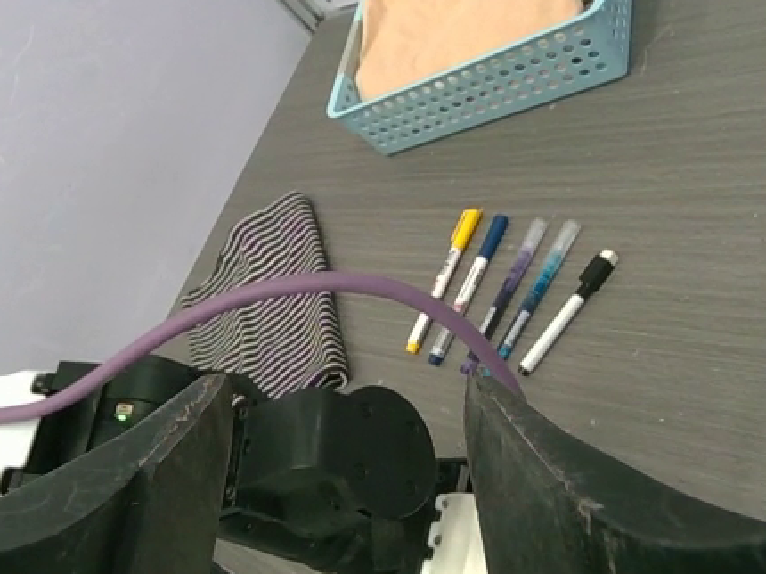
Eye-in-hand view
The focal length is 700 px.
The left/right gap between the gripper fingers and the blue pen at x=569, y=232 measures one hundred seventy-one millimetres to the right.
The approach-axis offset between the TCP and the blue pen at x=569, y=232 is three hundred eight millimetres.
The arm's lateral step to align the jaws with the white pen at x=601, y=268 is one hundred eighty-two millimetres to the right.
Along the tool axis, the white pen at x=601, y=268 sits beyond the tool tip by two hundred fifty-nine millimetres.
